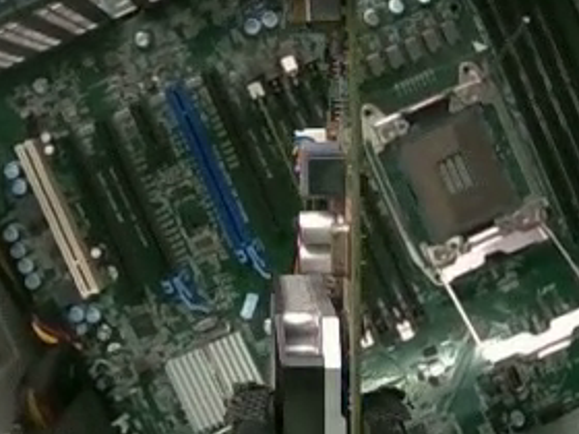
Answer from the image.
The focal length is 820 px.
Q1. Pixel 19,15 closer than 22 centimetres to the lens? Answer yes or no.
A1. No

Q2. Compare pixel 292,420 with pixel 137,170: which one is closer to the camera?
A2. Pixel 292,420

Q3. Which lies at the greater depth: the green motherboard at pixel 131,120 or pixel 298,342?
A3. The green motherboard at pixel 131,120

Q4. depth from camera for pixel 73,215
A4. 42.8 centimetres

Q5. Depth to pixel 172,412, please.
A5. 44.0 centimetres

